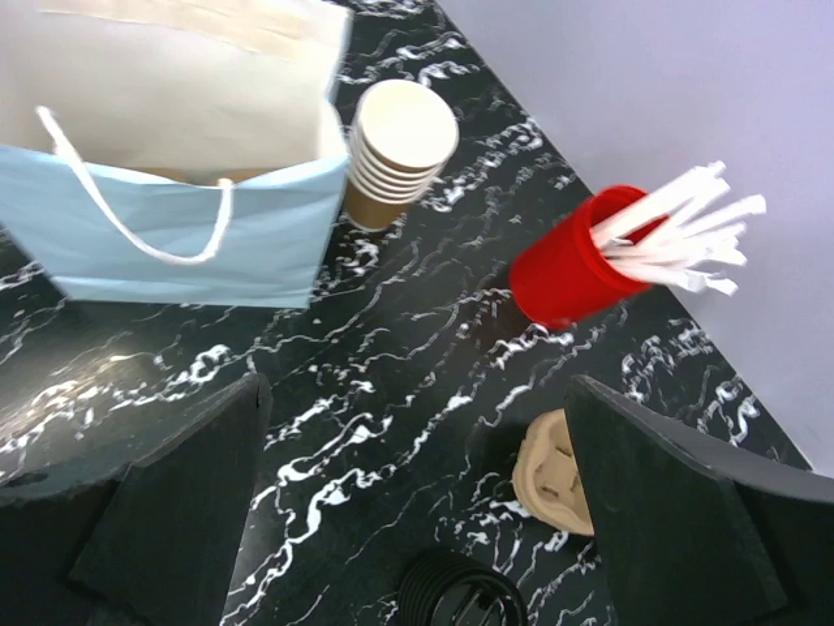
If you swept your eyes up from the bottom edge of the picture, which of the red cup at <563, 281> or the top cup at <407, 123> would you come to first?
the red cup

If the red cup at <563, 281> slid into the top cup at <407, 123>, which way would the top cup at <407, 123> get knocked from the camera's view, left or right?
left

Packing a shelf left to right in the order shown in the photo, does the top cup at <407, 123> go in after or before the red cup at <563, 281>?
before

